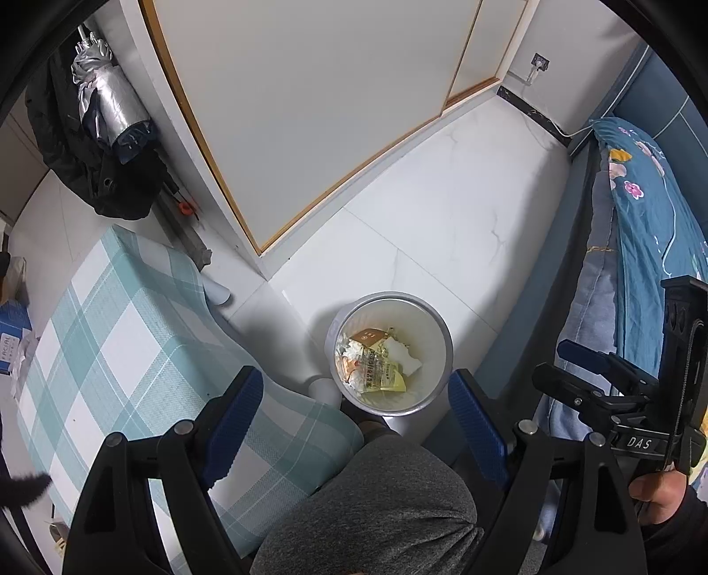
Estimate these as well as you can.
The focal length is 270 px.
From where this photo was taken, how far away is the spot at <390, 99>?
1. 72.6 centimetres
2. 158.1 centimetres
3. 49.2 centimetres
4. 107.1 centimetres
3
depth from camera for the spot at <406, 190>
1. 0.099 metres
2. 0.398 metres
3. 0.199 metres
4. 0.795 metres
4
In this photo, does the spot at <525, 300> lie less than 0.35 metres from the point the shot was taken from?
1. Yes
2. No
2
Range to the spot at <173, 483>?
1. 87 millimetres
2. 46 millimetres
2
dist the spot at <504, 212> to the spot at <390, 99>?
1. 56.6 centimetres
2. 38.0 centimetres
1
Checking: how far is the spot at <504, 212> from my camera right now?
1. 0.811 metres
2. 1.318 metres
1
